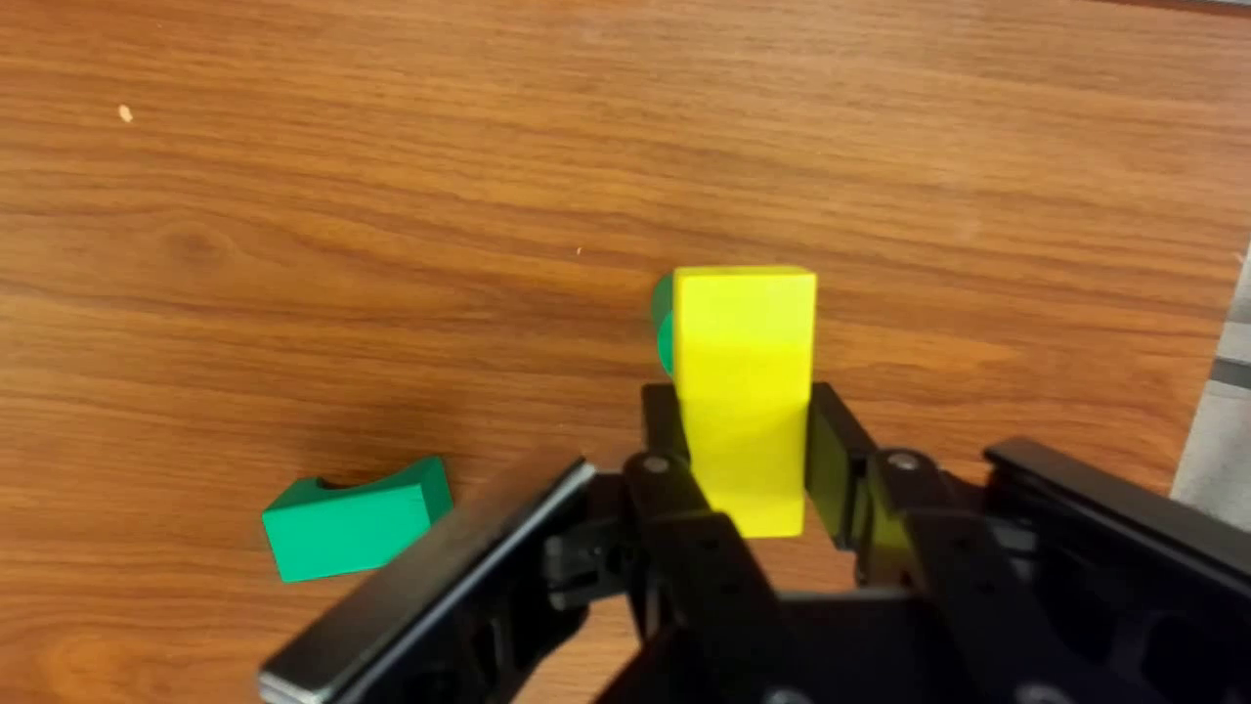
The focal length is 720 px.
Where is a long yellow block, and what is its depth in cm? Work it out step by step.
Position in the image: (745, 342)
Edge pixels: (679, 398), (808, 404)
Apparent size = √((808 − 679)² + (404 − 398)²) = 129 px
True size ≈ 2.9 cm
Depth = focal length × true size ÷ apparent size = 720 × 2.9 ÷ 129 = 16.2 cm
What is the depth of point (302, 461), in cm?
28.8
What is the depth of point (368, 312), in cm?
27.3
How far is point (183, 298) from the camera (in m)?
0.27
